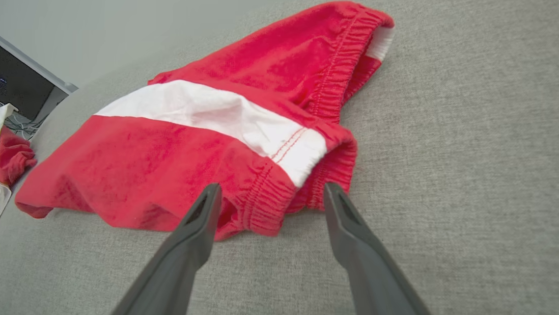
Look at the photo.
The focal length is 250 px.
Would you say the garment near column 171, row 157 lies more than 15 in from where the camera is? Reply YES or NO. NO.
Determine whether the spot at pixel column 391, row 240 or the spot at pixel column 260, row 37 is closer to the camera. spot at pixel column 391, row 240
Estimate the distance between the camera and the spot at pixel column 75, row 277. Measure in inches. 7.7
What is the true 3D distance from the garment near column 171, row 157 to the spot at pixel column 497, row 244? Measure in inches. 7.3
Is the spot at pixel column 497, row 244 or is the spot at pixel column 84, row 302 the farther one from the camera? spot at pixel column 84, row 302
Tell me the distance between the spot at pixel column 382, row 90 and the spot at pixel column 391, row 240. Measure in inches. 3.8
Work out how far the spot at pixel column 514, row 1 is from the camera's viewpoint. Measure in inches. 6.5
